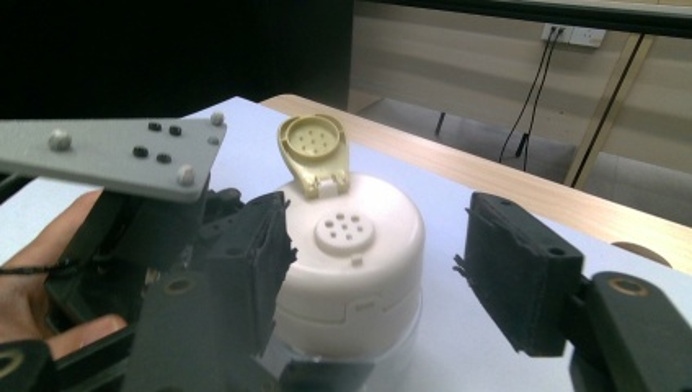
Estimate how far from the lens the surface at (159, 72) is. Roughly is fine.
749 mm.

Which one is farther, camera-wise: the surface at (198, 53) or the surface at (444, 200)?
The surface at (198, 53).

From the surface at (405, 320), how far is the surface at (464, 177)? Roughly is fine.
299 mm.

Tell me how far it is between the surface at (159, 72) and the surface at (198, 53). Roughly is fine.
104 mm.

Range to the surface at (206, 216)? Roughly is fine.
198 mm.

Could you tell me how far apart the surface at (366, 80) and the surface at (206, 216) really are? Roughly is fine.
1617 mm.

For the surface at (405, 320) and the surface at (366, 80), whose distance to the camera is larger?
The surface at (366, 80).

